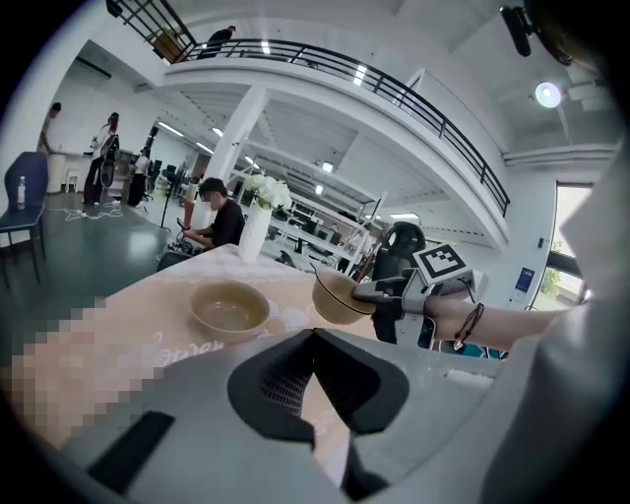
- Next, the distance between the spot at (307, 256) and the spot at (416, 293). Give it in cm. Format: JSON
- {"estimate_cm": 237.8}
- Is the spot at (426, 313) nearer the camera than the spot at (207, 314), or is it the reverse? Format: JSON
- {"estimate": "spot at (426, 313)"}
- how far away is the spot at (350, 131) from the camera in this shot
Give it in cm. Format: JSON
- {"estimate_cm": 197.5}
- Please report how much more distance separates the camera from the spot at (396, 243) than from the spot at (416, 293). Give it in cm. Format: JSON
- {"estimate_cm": 57.0}
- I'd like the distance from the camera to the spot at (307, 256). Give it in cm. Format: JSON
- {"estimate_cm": 253.1}
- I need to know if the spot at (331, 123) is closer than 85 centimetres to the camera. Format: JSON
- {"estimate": false}
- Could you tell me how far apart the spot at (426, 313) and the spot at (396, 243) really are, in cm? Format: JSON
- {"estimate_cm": 66.3}
